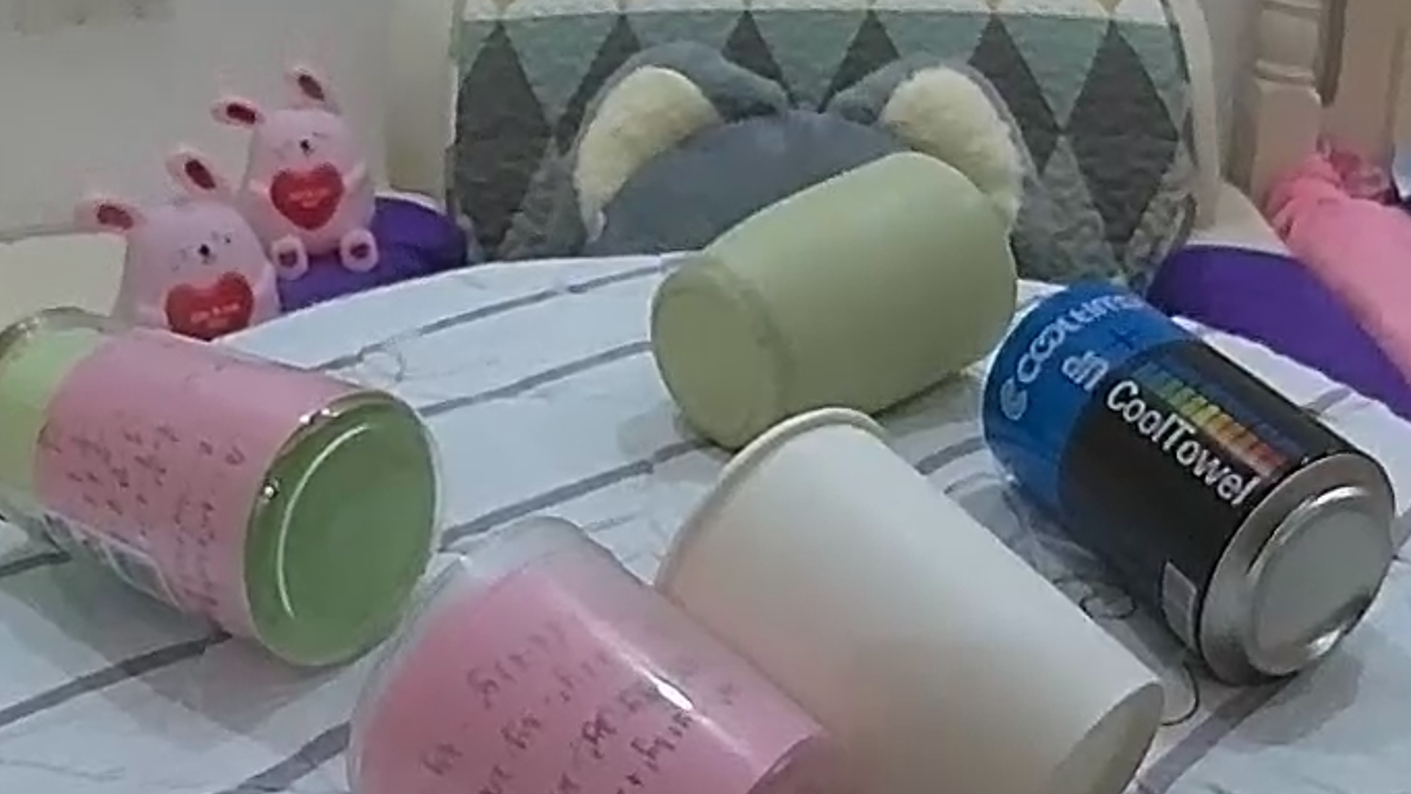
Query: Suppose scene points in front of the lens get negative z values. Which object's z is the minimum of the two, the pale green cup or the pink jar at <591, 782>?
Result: The pale green cup.
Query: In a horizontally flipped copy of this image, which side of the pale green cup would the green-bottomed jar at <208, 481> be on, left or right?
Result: Right.
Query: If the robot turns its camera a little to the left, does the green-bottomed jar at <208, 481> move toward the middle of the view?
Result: Yes.
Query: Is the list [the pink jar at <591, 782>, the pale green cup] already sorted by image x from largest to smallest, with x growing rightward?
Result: No.
